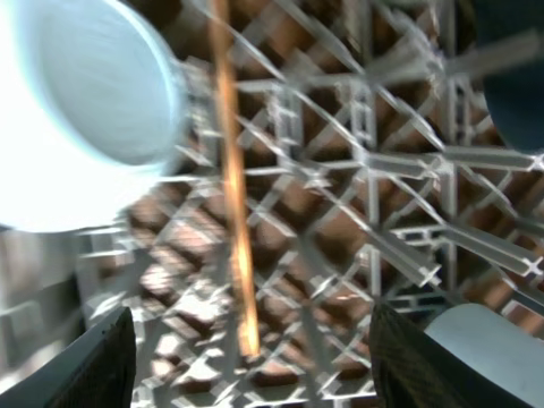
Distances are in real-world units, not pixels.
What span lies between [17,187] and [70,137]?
3.2cm

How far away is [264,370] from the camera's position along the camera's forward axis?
28.4 cm

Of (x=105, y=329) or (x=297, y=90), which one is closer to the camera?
(x=105, y=329)

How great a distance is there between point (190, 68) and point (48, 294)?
0.16 meters

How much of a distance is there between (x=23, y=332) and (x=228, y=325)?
0.13 metres

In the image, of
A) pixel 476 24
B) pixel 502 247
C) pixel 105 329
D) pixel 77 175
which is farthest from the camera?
pixel 476 24

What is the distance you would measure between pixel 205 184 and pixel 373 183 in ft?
0.38

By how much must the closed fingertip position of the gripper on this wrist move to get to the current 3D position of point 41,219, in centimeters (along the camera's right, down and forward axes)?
(-9.8, -2.8, 6.3)

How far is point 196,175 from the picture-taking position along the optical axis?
0.24 meters

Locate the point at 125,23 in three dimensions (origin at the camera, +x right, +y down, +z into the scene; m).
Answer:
(-0.069, -0.085, 0.168)

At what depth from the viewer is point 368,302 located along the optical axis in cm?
27.1

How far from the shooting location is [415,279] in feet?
0.63

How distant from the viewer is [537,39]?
0.17 metres

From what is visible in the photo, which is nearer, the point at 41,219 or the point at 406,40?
the point at 41,219

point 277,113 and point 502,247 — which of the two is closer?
point 502,247

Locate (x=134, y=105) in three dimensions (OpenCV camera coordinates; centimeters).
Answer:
(-6.3, -4.5, 16.5)

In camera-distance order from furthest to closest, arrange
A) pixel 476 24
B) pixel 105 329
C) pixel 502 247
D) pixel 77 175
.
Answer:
pixel 476 24
pixel 502 247
pixel 77 175
pixel 105 329

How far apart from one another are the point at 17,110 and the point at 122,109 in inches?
1.67

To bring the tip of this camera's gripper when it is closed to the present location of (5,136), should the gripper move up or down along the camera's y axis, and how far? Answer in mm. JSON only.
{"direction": "up", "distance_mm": 59}

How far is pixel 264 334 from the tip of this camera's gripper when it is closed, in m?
0.19

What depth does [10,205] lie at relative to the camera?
0.15 metres

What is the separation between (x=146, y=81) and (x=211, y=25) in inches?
3.30

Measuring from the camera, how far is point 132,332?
8.2 cm

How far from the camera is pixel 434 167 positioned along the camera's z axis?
25.4cm

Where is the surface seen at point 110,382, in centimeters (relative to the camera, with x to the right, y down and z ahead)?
(-3.1, 3.5, 7.0)

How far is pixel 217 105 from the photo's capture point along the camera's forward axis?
0.24m

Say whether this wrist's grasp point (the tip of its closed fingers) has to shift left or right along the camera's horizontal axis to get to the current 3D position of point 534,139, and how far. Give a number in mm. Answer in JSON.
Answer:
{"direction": "right", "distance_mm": 111}
